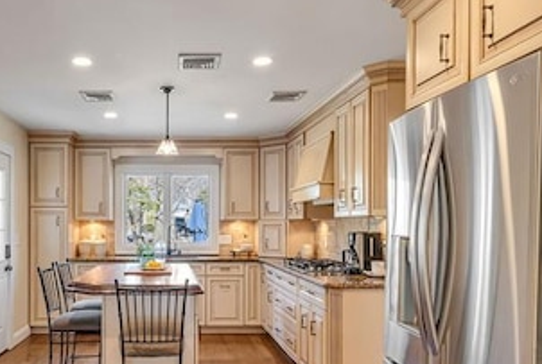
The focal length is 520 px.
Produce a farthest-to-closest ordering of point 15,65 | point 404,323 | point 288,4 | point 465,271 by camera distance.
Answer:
point 15,65 → point 288,4 → point 404,323 → point 465,271

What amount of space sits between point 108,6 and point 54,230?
165 inches

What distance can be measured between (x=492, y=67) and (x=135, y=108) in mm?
3809

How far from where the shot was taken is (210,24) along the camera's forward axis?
3172mm

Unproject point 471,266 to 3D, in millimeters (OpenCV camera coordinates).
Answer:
(651, 294, 1910)

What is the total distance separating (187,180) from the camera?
7.21 m

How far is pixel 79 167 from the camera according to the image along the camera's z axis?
22.0ft

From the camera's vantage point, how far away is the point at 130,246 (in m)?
6.89

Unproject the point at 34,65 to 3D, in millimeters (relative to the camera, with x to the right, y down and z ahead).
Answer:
(-1772, -874, 3744)

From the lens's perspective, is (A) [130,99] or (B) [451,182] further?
(A) [130,99]

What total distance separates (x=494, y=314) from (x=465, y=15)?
121cm

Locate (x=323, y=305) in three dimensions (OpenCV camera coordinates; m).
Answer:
(0.38, 0.98, 4.19)

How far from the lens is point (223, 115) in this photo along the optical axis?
226 inches

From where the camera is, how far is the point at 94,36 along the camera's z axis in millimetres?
3254

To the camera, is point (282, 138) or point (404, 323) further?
point (282, 138)

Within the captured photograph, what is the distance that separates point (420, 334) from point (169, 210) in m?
5.32

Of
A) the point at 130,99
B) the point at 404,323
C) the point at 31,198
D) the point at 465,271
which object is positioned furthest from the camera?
the point at 31,198

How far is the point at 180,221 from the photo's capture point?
7.14 meters

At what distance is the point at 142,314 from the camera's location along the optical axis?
352 centimetres

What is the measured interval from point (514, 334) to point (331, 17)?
2.09m

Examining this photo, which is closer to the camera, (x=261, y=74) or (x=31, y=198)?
(x=261, y=74)

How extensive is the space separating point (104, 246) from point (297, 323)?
3.12 m

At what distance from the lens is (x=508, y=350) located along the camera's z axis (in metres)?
1.74
